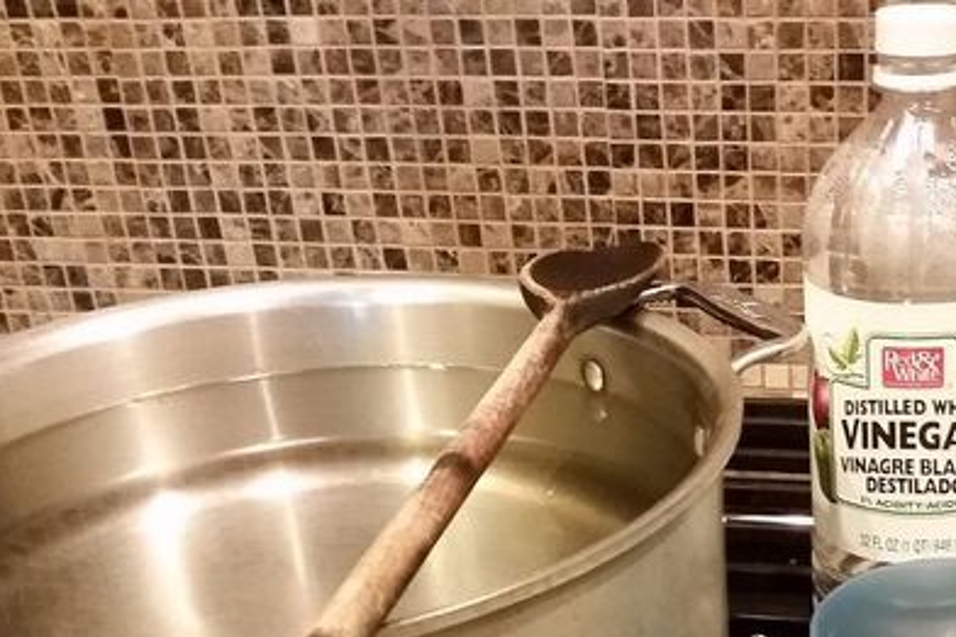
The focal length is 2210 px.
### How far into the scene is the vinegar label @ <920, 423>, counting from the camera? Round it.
Looks like 86 centimeters.

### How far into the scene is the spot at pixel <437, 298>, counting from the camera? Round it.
Looks like 98 centimeters.

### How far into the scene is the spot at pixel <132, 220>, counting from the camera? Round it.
Looks like 113 centimeters.

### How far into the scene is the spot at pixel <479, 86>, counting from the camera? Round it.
Looks like 107 centimeters.

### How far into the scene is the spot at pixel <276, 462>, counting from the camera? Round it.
Looks like 102 centimeters.

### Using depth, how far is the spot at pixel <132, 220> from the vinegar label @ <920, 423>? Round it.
Around 48 centimeters, point to point.

